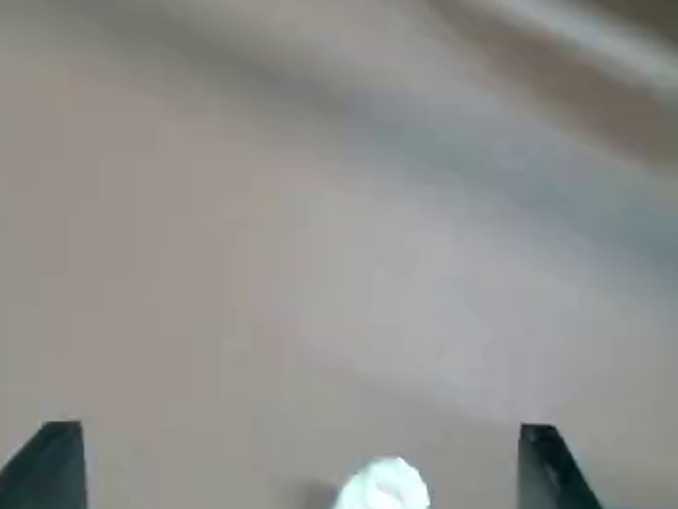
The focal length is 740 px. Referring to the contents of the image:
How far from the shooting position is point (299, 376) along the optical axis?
38.5cm

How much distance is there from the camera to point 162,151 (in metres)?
0.471

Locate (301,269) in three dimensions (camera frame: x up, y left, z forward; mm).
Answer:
(-8, 22, 440)

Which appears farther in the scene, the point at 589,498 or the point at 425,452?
the point at 425,452

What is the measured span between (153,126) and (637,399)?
1.160 ft

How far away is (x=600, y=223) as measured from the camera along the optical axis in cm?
59.2

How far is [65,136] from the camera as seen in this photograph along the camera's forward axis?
45.0cm

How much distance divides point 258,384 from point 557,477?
266 mm

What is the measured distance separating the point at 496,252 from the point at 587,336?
82mm

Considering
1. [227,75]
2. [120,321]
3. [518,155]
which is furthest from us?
[518,155]

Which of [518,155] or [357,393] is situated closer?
[357,393]

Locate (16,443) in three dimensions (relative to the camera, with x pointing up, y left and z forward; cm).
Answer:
(-7.7, 13.3, 31.1)

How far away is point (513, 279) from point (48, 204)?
0.297m

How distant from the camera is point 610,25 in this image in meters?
0.963

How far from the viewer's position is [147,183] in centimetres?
44.6

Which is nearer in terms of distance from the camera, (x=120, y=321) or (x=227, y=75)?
(x=120, y=321)

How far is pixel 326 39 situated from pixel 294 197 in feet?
0.765

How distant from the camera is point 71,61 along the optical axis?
1.656ft

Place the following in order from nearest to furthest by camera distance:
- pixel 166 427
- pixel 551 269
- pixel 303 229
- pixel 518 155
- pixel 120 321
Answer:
pixel 166 427 < pixel 120 321 < pixel 303 229 < pixel 551 269 < pixel 518 155

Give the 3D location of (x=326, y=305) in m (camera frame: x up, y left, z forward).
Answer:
(-0.029, 0.007, 0.427)

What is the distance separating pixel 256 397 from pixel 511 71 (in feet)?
1.656

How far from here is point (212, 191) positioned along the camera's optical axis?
18.13 inches

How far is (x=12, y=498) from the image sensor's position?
0.380 ft
